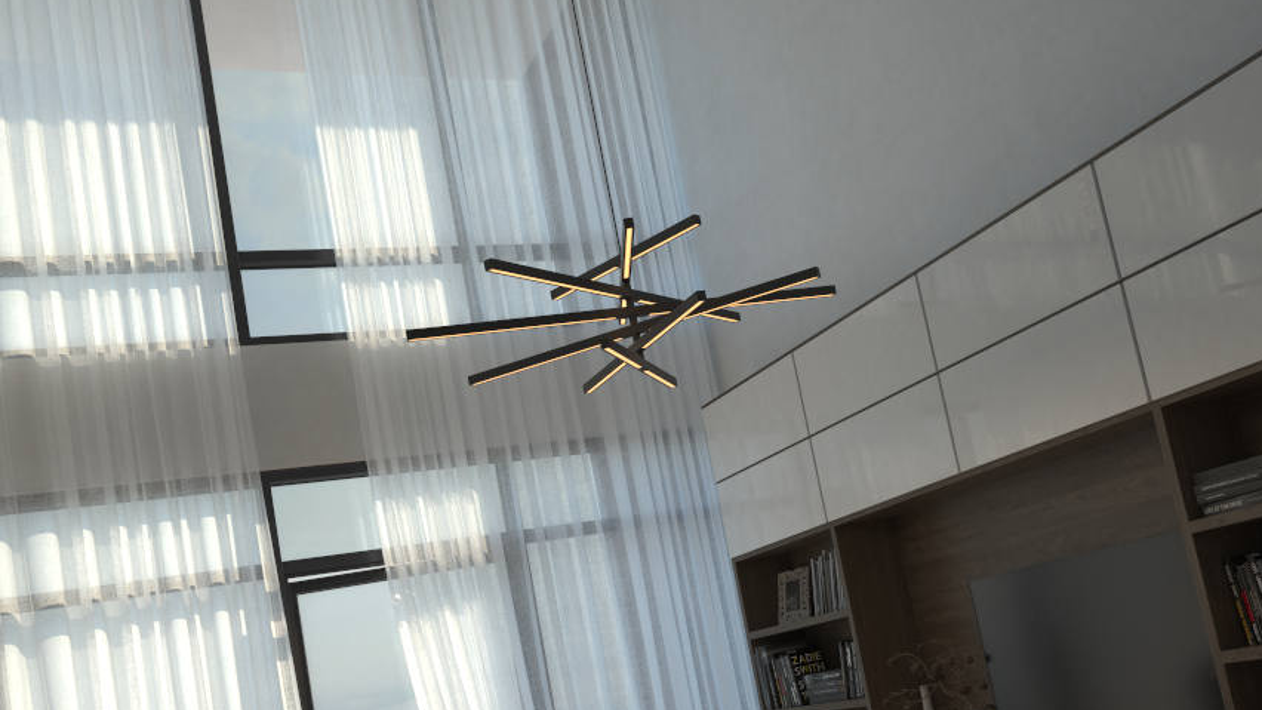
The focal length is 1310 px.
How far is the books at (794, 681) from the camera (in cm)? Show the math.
Opposite edges: (790, 651), (800, 705)
Actual size ≈ 26.5 cm
Apparent size = sqrt((800 - 790)^2 + (705 - 651)^2) = 55 px
Distance from the camera = focal length * actual size / apparent size = 1310 * 26.5 / 55 = 631.2 cm
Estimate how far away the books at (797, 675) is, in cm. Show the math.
Opposite edges: (802, 648), (802, 704)
Actual size ≈ 26.5 cm
Apparent size = 704 - 648 = 56 px
Distance from the camera = focal length * actual size / apparent size = 1310 * 26.5 / 56 = 619.9 cm
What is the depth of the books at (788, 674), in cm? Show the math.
Opposite edges: (785, 651), (790, 707)
Actual size ≈ 27.5 cm
Apparent size = sqrt((790 - 785)^2 + (707 - 651)^2) = 56 px
Distance from the camera = focal length * actual size / apparent size = 1310 * 27.5 / 56 = 643.3 cm
